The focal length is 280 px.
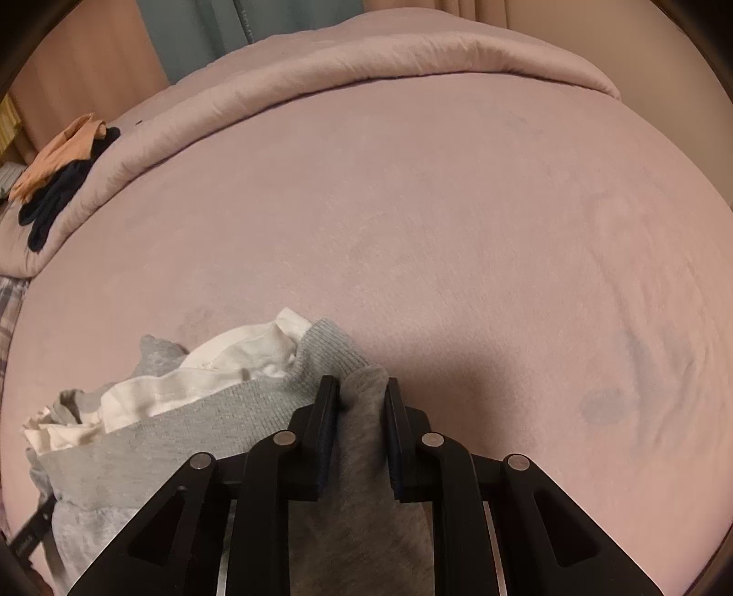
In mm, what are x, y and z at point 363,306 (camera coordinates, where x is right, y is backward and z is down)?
(-2, -146, -5)

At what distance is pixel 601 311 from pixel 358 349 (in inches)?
5.47

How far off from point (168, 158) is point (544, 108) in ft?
1.899

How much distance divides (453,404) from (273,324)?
9.6cm

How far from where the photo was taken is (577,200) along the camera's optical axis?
6.37 inches

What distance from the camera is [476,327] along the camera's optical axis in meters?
0.131

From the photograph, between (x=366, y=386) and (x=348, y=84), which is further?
(x=348, y=84)

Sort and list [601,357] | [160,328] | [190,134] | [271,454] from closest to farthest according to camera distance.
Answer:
[271,454]
[601,357]
[160,328]
[190,134]

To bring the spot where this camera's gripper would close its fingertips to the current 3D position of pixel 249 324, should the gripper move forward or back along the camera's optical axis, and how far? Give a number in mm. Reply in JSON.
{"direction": "forward", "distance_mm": 22}

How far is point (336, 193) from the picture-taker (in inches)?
7.67

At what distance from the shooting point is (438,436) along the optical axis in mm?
76

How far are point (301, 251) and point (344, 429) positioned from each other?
114mm

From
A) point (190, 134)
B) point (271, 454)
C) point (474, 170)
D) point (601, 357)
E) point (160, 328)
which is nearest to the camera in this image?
point (271, 454)

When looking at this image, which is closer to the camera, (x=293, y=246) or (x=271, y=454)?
(x=271, y=454)

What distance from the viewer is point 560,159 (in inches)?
7.42

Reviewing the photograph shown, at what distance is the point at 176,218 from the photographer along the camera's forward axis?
229mm

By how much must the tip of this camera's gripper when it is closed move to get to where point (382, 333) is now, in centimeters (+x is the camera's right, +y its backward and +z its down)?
(0.6, -0.8, -2.8)

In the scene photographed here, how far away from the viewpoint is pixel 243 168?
0.809ft

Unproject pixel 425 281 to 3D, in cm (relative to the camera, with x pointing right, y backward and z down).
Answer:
(3.1, -14.8, -1.8)

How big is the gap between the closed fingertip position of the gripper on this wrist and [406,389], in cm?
1.8

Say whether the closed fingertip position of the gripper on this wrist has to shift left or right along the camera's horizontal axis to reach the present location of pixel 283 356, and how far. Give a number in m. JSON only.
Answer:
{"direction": "left", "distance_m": 0.042}

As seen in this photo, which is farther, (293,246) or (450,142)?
(450,142)

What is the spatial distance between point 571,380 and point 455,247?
0.097m

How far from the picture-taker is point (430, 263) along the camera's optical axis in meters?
0.152

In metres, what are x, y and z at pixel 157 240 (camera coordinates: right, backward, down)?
(-0.207, -0.219, -0.075)

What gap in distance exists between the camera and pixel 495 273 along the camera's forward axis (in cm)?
14.3

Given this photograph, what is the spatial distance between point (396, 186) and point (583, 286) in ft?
0.465
